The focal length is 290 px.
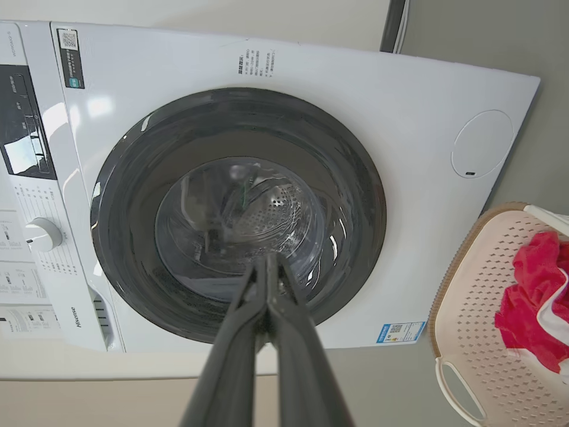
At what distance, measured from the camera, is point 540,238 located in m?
0.404

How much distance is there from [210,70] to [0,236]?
795 mm

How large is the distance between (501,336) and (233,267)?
19.00 inches

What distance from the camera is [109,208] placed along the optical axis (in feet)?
1.410

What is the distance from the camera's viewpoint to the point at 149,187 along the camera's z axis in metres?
0.439

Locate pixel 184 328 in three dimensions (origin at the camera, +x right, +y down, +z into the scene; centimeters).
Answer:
(-19.7, 22.6, 55.4)

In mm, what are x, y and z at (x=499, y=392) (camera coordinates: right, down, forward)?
(320, 267, 437)

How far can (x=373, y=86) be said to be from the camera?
419 millimetres

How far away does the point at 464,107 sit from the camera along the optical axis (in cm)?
45.4

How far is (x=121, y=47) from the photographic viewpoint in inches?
13.97

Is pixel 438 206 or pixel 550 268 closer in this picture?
pixel 550 268

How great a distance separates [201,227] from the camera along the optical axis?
52.6cm

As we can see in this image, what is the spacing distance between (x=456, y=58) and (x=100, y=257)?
0.823 metres

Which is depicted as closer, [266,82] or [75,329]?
[266,82]

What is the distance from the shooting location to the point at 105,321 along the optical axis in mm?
568

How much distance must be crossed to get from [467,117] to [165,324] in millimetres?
633

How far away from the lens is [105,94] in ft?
1.234

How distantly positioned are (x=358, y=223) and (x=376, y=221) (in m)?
0.029

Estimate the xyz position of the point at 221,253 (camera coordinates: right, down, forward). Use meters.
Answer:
(-0.124, 0.080, 0.562)

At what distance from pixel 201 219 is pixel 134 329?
11.48 inches
